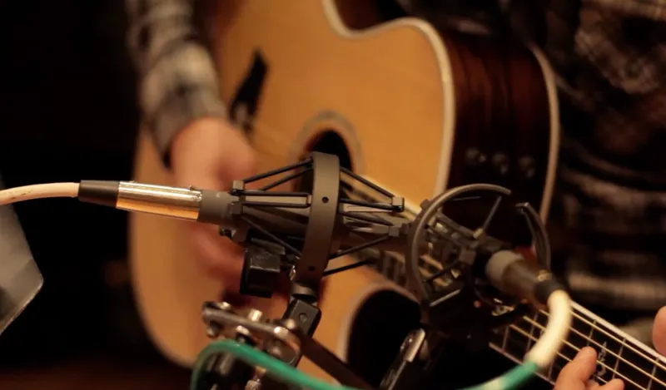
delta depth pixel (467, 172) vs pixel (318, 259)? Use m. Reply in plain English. By about 0.287 metres.
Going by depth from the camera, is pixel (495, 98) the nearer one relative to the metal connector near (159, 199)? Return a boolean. false
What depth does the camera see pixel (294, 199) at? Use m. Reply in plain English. The camera is 0.659 metres from pixel (294, 199).
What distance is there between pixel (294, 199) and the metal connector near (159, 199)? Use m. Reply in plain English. 0.082 metres or so.
